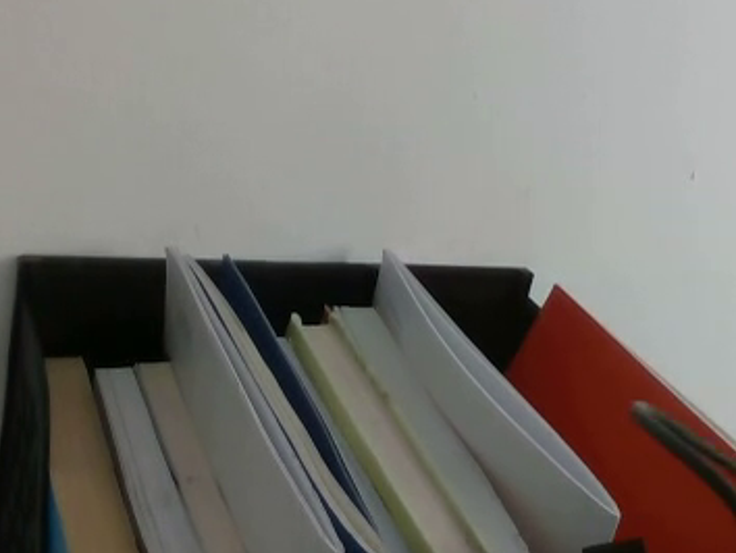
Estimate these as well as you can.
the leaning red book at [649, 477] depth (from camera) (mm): 504
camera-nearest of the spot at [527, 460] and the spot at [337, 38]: spot at [527, 460]
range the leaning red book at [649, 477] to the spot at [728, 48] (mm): 218
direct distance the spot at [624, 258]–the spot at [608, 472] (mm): 146
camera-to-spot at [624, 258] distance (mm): 635
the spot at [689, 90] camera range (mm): 598
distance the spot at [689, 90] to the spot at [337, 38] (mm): 180
